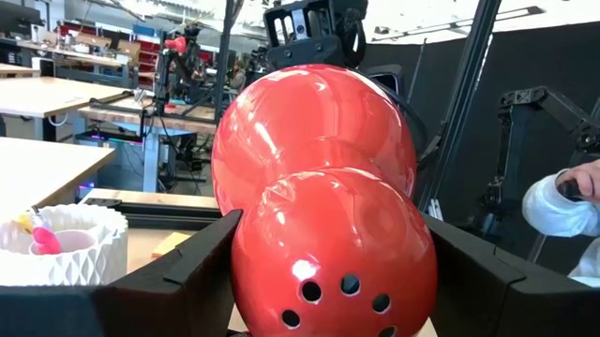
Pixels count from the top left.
Which of point <53, 279> and point <244, 162> is at the greater distance from the camera?
a: point <53, 279>
b: point <244, 162>
-> a
Compute the norm of the vector from point <98, 218> to point <299, 315>.
a: 1.43 m
b: 0.38 m
c: 0.19 m
d: 0.73 m
-> b
Looking at this photo, would you say point <82, 93> is nearer to the camera than point <127, 116>?
a: No
b: Yes
-> a
Which one's further back, point <98, 218> or point <299, 315>?
a: point <299, 315>
b: point <98, 218>
-> b
Guess how far point <392, 190> is from the lens.
a: 0.04 m
b: 0.08 m
-> b
Compute the norm of the vector from point <82, 93> to point <392, 190>.
a: 2.57 m
b: 0.93 m
c: 1.55 m
-> a
